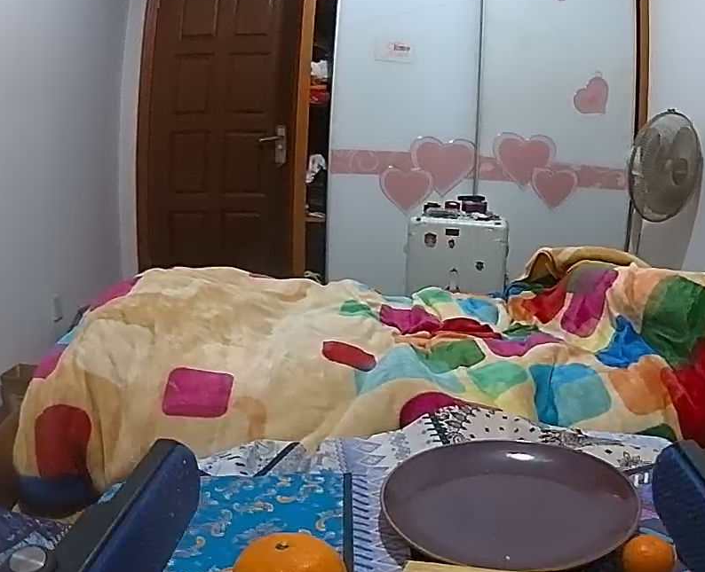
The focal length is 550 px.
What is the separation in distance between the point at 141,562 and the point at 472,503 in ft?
1.155

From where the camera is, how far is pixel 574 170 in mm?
2221

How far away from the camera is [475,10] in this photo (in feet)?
6.806

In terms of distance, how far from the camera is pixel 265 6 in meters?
2.565

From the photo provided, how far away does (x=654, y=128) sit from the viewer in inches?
66.80

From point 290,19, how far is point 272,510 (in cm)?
269.6

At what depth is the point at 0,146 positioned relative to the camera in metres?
1.517

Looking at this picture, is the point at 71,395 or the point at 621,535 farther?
the point at 71,395

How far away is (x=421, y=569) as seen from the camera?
0.916ft

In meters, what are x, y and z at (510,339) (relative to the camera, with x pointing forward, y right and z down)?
(1.013, 0.301, 0.103)

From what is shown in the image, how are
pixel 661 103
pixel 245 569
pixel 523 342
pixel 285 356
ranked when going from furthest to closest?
1. pixel 661 103
2. pixel 523 342
3. pixel 285 356
4. pixel 245 569

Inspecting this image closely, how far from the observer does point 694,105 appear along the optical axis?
1803mm

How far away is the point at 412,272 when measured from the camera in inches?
76.64

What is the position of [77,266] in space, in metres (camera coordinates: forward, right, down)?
(2.237, -1.244, -0.087)

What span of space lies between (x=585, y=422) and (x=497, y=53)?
1.891m

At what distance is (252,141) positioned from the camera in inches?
106.98

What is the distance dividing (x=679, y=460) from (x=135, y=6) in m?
3.145

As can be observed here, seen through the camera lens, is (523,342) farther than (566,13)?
No

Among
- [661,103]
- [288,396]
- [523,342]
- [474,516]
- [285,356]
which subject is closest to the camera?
[474,516]

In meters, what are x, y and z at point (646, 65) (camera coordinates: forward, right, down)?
(2.104, 1.327, -1.037)

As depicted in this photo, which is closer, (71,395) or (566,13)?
(71,395)

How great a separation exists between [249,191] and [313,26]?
985 millimetres

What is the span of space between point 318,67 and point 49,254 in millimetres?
1350
